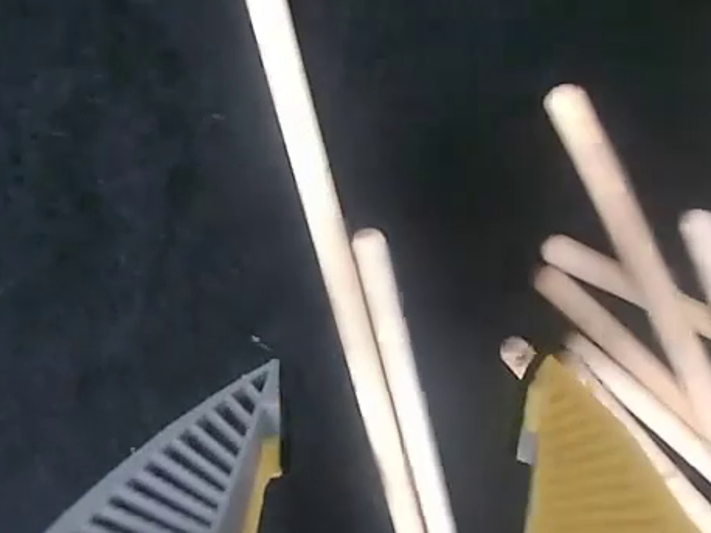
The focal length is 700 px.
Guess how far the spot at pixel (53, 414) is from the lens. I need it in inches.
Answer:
I'd estimate 5.5 inches.
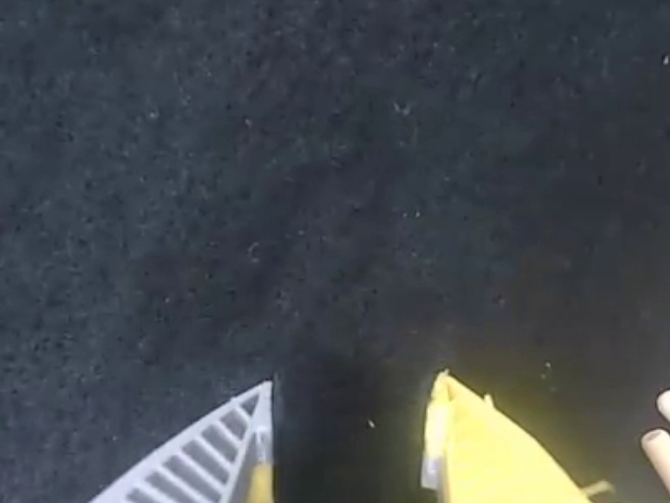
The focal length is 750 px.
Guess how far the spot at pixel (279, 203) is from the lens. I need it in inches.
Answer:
I'd estimate 5.7 inches.
